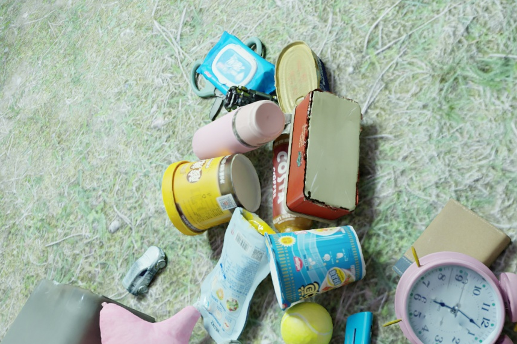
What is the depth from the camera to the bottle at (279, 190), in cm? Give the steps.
Opposite edges: (279, 135), (306, 230)
Real span parallel to the image plane ≈ 14.0 cm
Apparent span = √((306 - 279)² + (230 - 135)²) = 99 px
Focal length ≈ 550 px
Distance from the camera = focal length × real span / apparent span = 550 × 14.0 / 99 = 77.8 cm
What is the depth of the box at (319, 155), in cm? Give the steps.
Opposite edges: (328, 91), (321, 221)
Real span parallel to the image plane ≈ 17.6 cm
Apparent span = √((328 - 321)² + (221 - 91)²) = 130 px
Distance from the camera = focal length × real span / apparent span = 550 × 17.6 / 130 = 74.5 cm
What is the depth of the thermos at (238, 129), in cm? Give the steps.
Opposite edges: (195, 155), (281, 111)
Real span parallel to the image plane ≈ 15.0 cm
Apparent span = √((281 - 195)² + (155 - 111)²) = 97 px
Distance from the camera = focal length × real span / apparent span = 550 × 15.0 / 97 = 85.1 cm
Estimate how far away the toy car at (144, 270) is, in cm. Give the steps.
Opposite edges: (161, 248), (129, 292)
Real span parallel to the image plane ≈ 9.1 cm
Apparent span = √((161 - 129)² + (292 - 248)²) = 54 px
Distance from the camera = focal length × real span / apparent span = 550 × 9.1 / 54 = 92.7 cm
